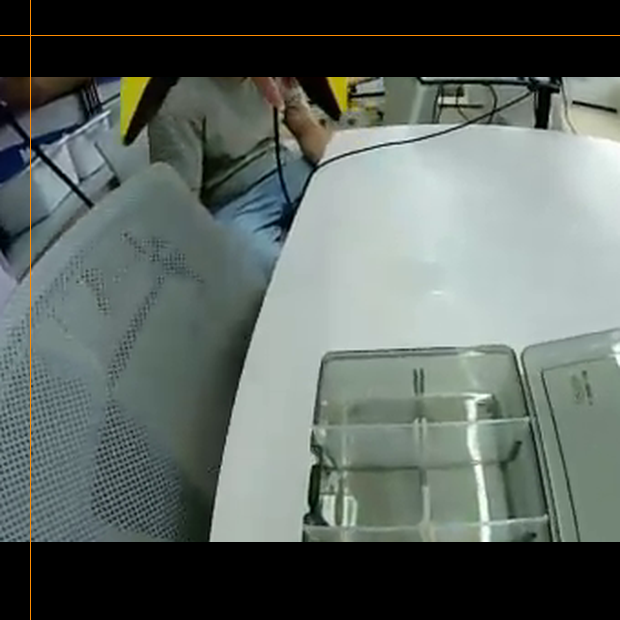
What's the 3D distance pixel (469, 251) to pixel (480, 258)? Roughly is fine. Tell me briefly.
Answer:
Straight line: 16 millimetres.
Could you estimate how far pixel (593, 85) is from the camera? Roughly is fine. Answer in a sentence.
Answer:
The depth is 3025 millimetres.
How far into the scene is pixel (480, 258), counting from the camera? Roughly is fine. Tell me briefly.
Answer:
Estimated at 340 millimetres.
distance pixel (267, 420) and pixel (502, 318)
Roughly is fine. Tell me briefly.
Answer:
Roughly 199 millimetres.
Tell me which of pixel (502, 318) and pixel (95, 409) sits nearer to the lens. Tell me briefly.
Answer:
Pixel (95, 409), by the look of it.
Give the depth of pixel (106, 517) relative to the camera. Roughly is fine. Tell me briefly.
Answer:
192 millimetres or so.
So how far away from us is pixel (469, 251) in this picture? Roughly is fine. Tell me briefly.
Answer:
Approximately 351 millimetres.
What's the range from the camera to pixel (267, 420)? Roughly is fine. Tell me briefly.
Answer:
Somewhere near 263 millimetres.
